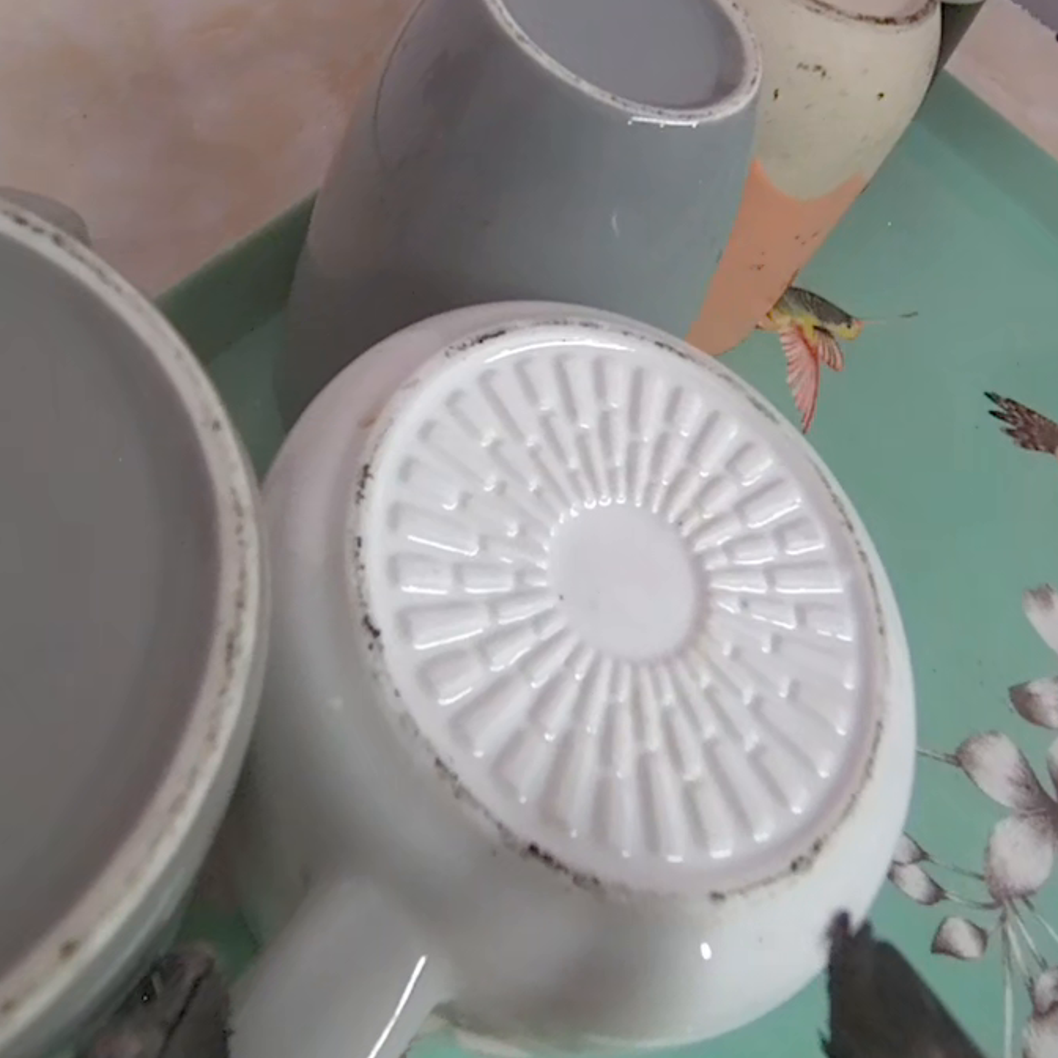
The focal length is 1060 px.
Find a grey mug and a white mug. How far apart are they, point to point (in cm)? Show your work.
Grey mug: at (550, 148), depth ~ 17.2 cm
White mug: at (570, 803), depth ~ 11.1 cm
Offset across the image ~ 7.9 cm
Depth offset = 17.2 - 11.1 = 6.1 cm
Straight-line distance = sqrt(offset across the image**2 + depth offset**2) = sqrt(7.9**2 + 6.1**2) = 10.0 cm
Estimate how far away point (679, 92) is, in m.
0.180
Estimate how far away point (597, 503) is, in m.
0.135
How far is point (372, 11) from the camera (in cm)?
32.2
